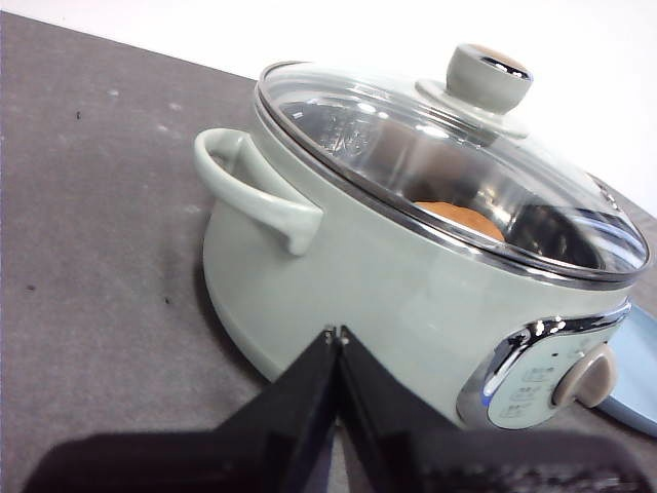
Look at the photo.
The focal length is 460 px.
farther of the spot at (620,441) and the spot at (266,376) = the spot at (620,441)
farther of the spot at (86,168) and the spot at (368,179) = the spot at (86,168)
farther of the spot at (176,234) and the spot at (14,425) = the spot at (176,234)
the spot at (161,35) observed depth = 678 millimetres
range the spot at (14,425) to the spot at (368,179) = 181 millimetres
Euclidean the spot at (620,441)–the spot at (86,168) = 451 millimetres
